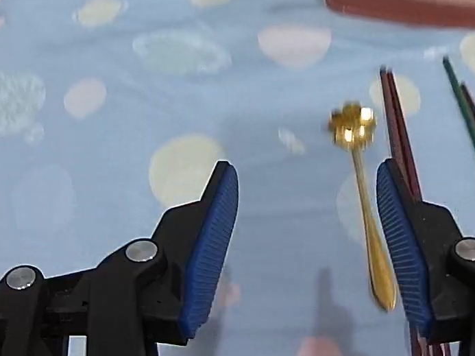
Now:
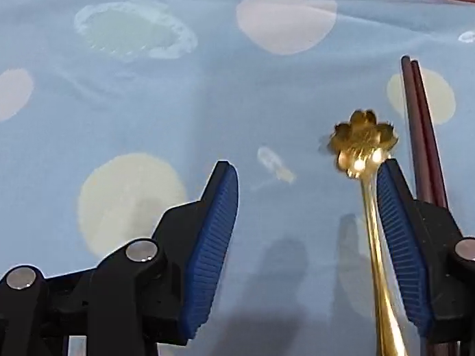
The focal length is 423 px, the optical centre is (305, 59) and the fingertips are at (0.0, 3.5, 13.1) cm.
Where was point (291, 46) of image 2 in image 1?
[299, 63]
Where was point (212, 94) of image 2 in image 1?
[244, 96]
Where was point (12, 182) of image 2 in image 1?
[94, 161]
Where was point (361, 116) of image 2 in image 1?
[350, 105]
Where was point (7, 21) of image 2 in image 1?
[75, 45]
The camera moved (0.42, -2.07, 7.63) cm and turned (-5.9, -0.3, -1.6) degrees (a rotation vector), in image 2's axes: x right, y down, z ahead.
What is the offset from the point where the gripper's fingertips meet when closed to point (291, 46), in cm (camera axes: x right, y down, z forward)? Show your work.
Same point in image 1: (299, 63)
Lens distortion: small
Without the rotation = (299, 63) rotated by (5.9, 0.3, 1.6) degrees = (302, 19)
Shift in y = 19 - 46 = -27 px
Pixels from centre = 19 - 59 = -40 px
Depth = (focal length · move down - pixels from centre · move ahead) / shift = (423 · (-2.07) - (-40) · 7.63) / (-27) = (-875.61 - (-305.2)) / (-27) = -570.41 / (-27) = 21.1 cm
Right of the camera = (x - centre x) · depth / focal length = (291 - 305) · 21.1 / 423 = -0.7 cm
Down from the camera = (y - centre y) · depth / focal length = (46 - 59) · 21.1 / 423 = -0.6 cm
From the fingertips = (right, down, depth) - fingertips = (-0.7, -0.6, 21.1) - (0.0, 3.5, 13.1) = (-0.7, -4.1, 8.0) cm
Would closing now pinch that exact spot? no
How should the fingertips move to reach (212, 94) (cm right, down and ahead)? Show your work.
Same point in image 1: (244, 96)
Lens distortion: small
Without the rotation = (244, 96) rotated by (5.9, 0.3, 1.6) degrees = (246, 51)
Shift in y = 51 - 94 = -43 px
Pixels from centre = 51 - 59 = -8 px
Depth = (focal length · move down - pixels from centre · move ahead) / shift = (423 · (-2.07) - (-8) · 7.63) / (-43) = (-875.61 - (-61.04)) / (-43) = -814.57 / (-43) = 18.9 cm
Right of the camera = (x - centre x) · depth / focal length = (212 - 305) · 18.9 / 423 = -4.2 cm
Down from the camera = (y - centre y) · depth / focal length = (94 - 59) · 18.9 / 423 = 1.6 cm
From the fingertips = (right, down, depth) - fingertips = (-4.2, 1.6, 18.9) - (0.0, 3.5, 13.1) = (-4.2, -1.9, 5.8) cm
Would closing now pinch that exact spot? no
